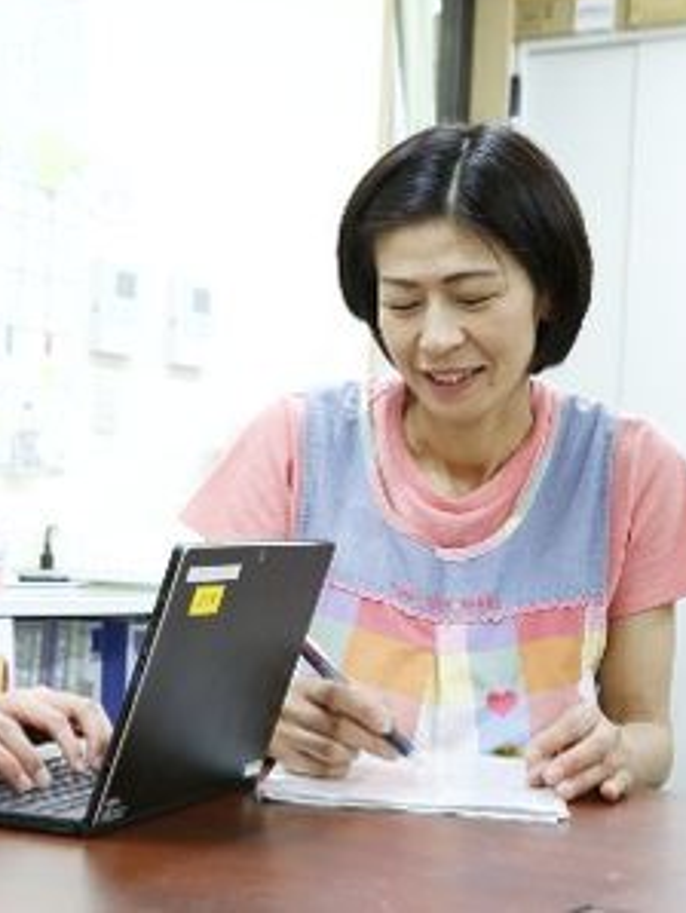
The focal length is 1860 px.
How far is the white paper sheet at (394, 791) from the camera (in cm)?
128.9
